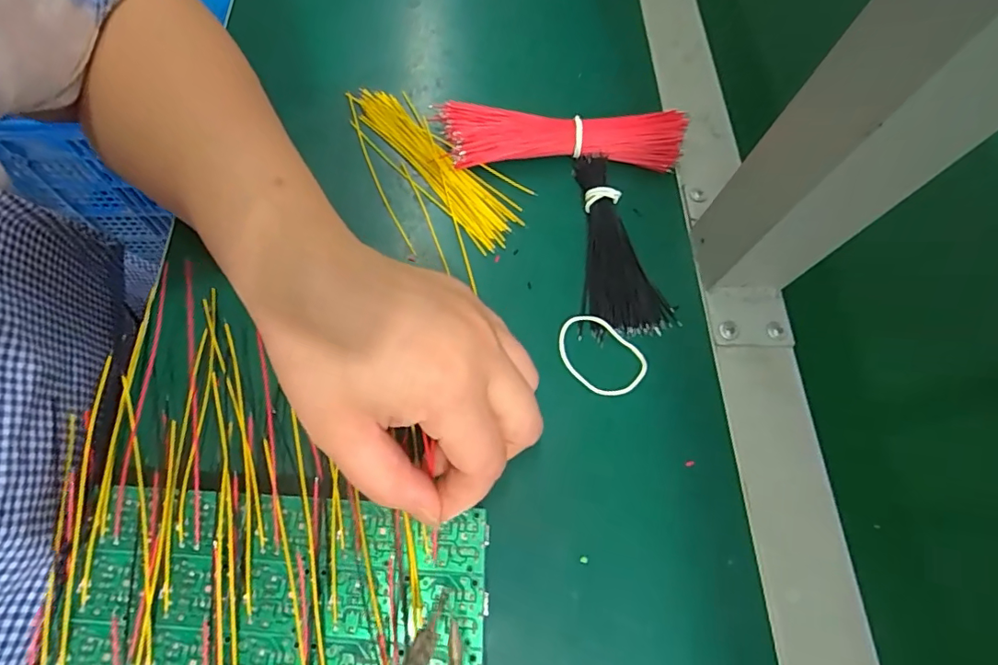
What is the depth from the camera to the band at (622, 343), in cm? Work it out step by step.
Edges: (561, 325), (637, 387)
Real size across the view ≈ 4.9 cm
Apparent size = √((637 - 561)² + (387 - 325)²) = 98 px
Focal length ≈ 520 px
Distance from the camera = focal length × real size / apparent size = 520 × 4.9 / 98 = 26.0 cm
